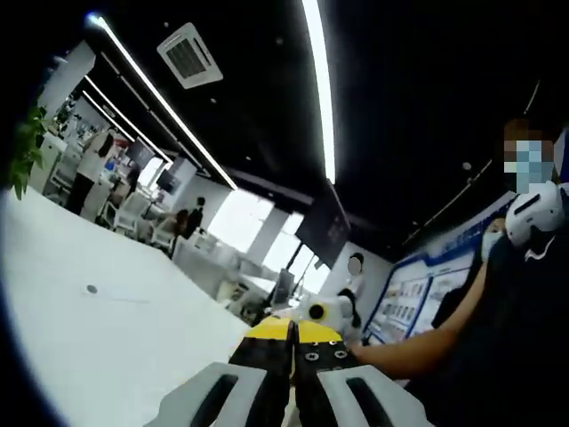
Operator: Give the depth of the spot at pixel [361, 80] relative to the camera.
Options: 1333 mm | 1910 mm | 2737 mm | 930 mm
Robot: 1333 mm
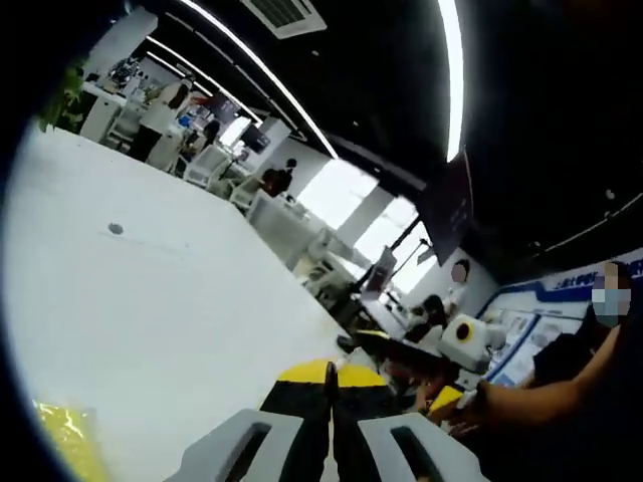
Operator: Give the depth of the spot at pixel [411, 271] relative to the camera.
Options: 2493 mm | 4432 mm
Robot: 4432 mm
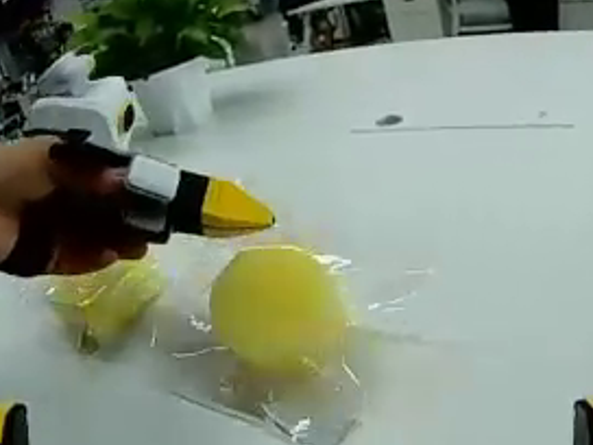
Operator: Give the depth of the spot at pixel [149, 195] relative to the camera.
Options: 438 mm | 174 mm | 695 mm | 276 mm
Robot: 276 mm
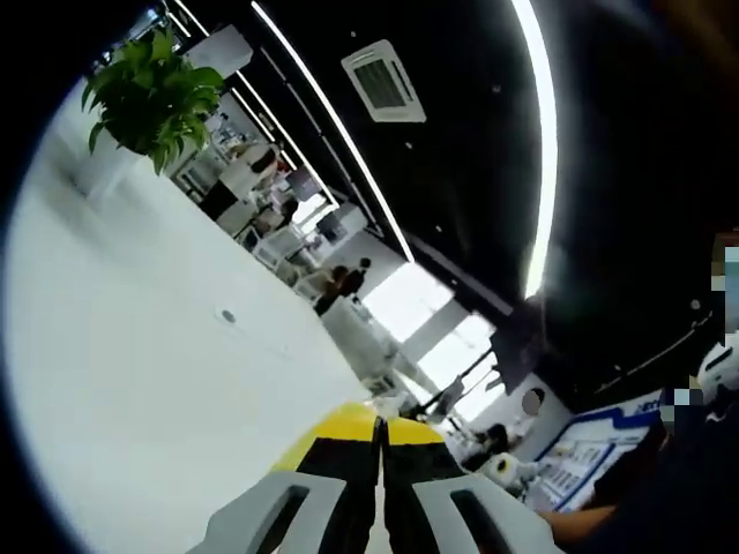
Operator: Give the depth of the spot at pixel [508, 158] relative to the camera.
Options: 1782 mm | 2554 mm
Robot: 1782 mm
